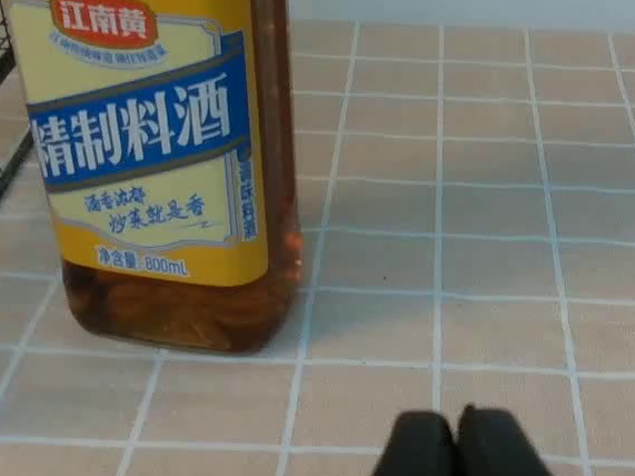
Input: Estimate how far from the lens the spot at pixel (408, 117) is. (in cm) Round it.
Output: 49 cm from the camera.
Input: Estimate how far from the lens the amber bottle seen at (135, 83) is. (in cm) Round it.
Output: 29 cm from the camera.
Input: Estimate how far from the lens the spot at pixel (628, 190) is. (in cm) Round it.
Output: 44 cm from the camera.
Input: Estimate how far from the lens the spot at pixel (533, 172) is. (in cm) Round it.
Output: 45 cm from the camera.
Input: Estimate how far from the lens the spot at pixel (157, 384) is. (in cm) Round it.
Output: 35 cm from the camera.
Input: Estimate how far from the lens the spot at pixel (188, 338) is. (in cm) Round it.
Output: 35 cm from the camera.
